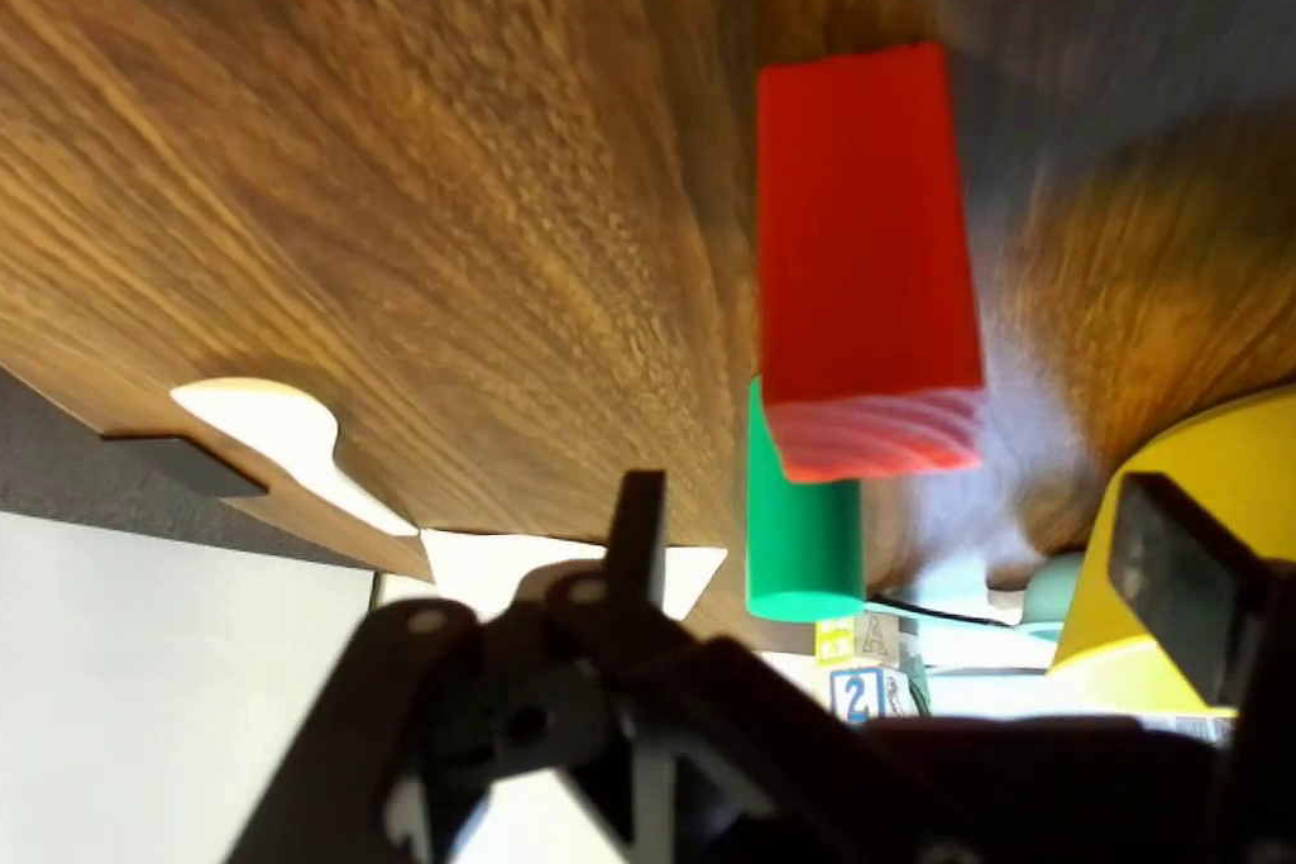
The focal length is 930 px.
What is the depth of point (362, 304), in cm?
21.4
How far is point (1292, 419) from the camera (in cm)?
23.0
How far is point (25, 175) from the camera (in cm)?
17.4
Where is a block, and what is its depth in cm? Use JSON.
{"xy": [870, 330], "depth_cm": 12.2}
